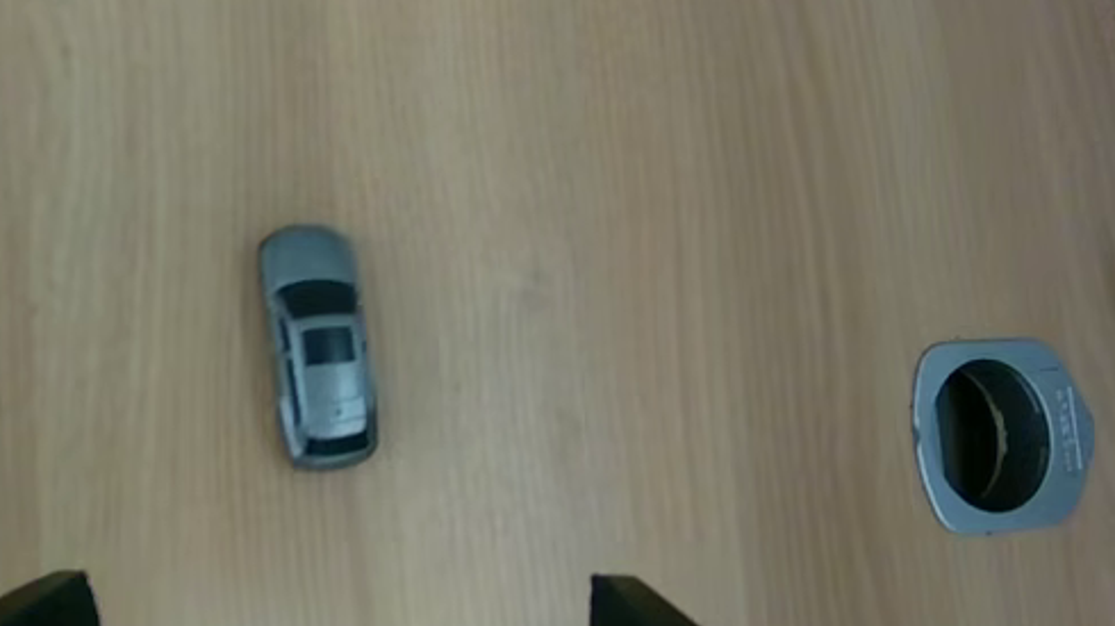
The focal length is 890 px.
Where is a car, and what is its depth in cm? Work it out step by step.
Pixel: (310, 267)
Edge pixels: (304, 226), (334, 468)
Size in pixels = √((334 − 304)² + (468 − 226)²) = 244 px
Actual size ≈ 6.7 cm
Depth = focal length × actual size ÷ size in pixels = 890 × 6.7 ÷ 244 = 24.4 cm
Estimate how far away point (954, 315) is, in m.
0.321
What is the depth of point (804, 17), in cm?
31.7
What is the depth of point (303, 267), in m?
0.239
